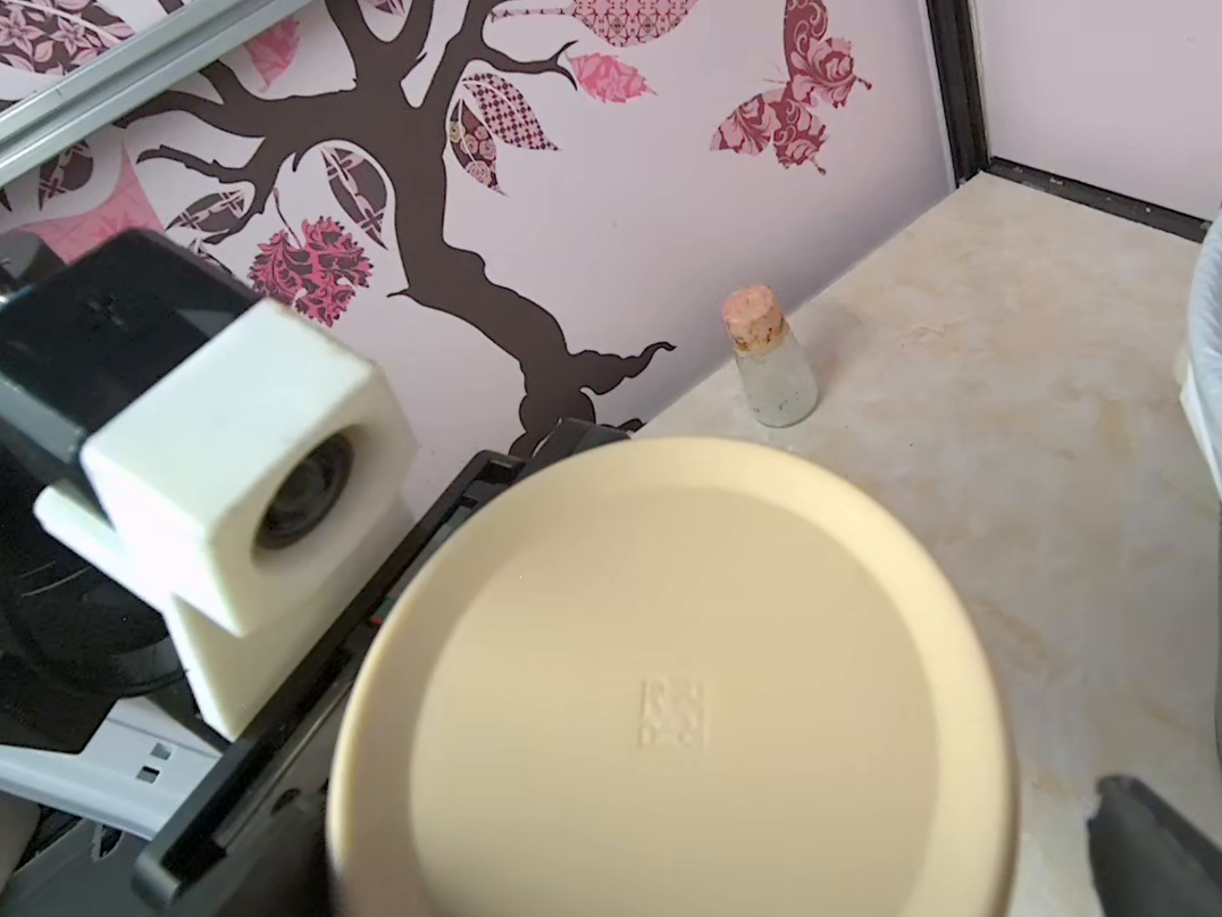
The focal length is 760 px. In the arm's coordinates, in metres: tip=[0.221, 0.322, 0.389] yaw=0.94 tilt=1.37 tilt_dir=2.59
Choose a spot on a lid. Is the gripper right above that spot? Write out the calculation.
Lid: pixel (670, 744)
Going straight down, the gripper lands at: (724, 832)
Offset right in the image ≈ -0.004 m
Offset up in the image ≈ 0.006 m
Image right, in the arm's axes = (cos(yaw), sin(yaw)) = (cos(0.94), sin(0.94)) = (0.590, 0.808)
Image up, in the arm's axes = (-sin(yaw), cos(yaw)) = (-0.808, 0.590)
Move = offset right × image right + offset up × image up = -0.004 × (0.590, 0.808) + 0.006 × (-0.808, 0.590) = (-0.007, 0.000) m
New position = tip + move = (0.221, 0.322) + (-0.007, 0.000) = (0.214, 0.322) m
Length of the move = √((-0.007)² + 0.000²) = 0.007 m
Lined up (within 0.02 m)? 0.007 < 0.02, so yes
